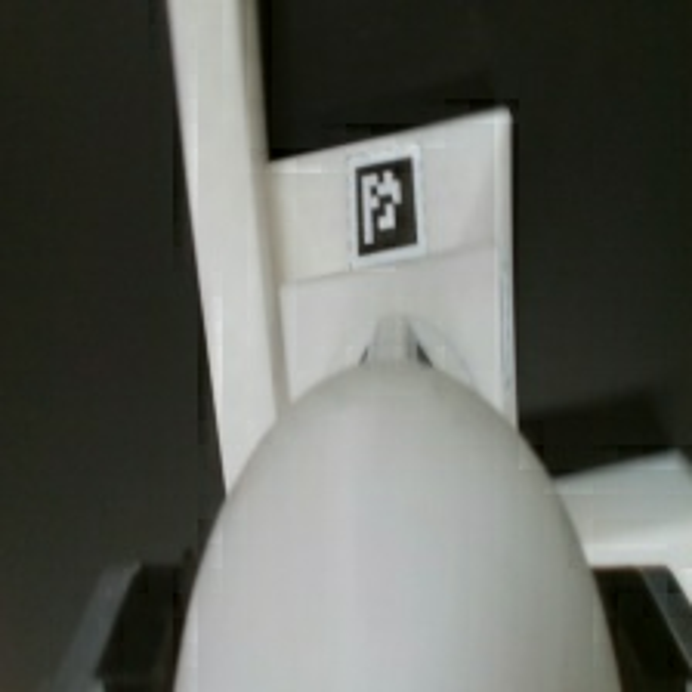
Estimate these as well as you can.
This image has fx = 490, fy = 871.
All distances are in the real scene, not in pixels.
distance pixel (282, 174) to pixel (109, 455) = 0.10 meters.
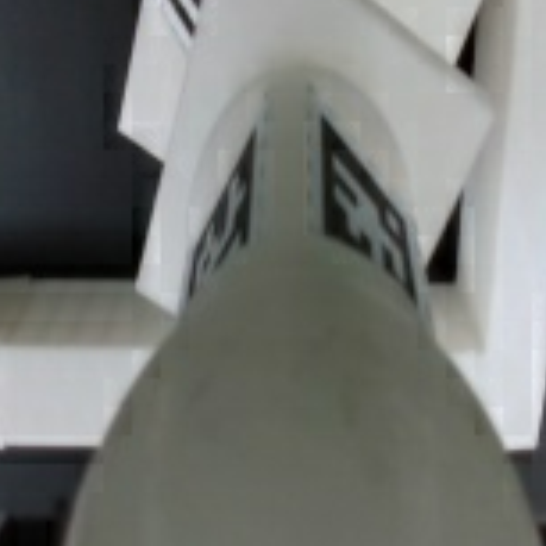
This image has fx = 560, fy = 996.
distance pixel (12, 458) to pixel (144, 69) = 0.11 meters.
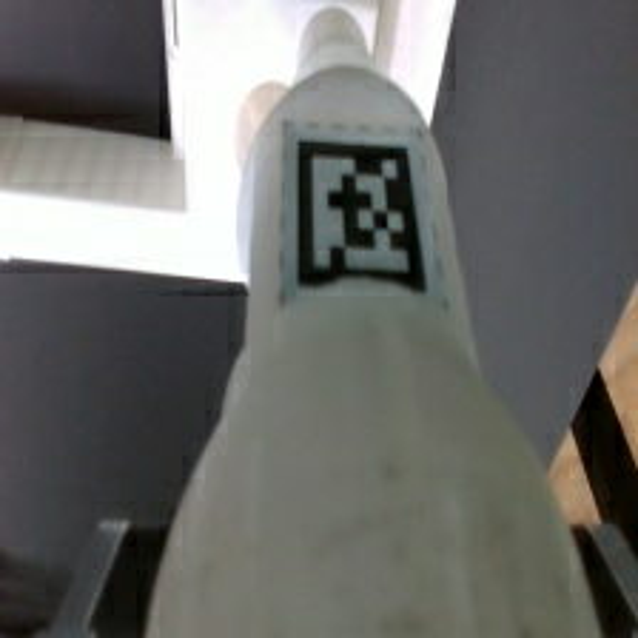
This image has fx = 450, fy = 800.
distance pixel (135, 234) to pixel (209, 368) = 0.09 meters.
